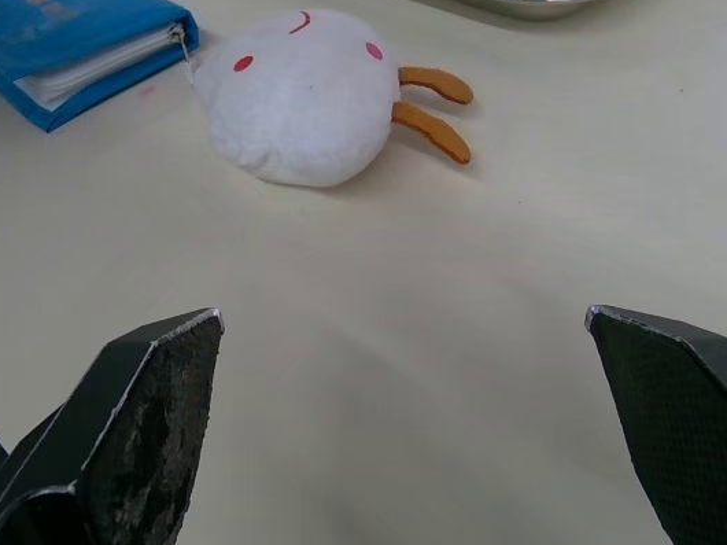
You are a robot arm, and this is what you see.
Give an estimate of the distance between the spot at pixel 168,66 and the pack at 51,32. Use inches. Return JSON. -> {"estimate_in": 2.2}
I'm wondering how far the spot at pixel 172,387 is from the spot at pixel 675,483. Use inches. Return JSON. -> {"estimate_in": 2.8}
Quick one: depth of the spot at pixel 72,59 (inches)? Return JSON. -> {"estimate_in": 9.7}
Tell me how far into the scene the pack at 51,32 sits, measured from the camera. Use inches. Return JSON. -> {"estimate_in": 10.2}
